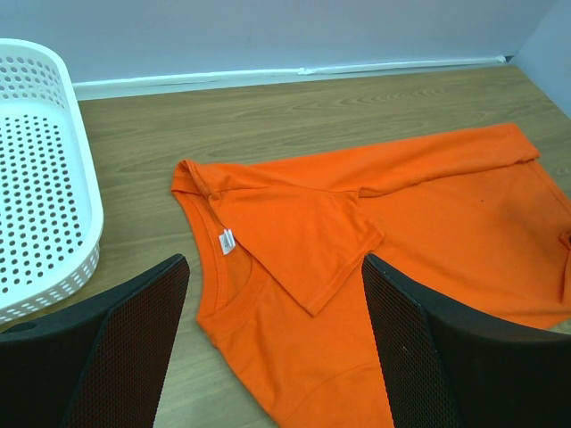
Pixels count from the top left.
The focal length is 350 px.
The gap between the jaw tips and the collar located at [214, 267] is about 0.272 m.
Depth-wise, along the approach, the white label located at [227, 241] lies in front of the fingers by 0.163 m.
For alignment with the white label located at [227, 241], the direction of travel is left.
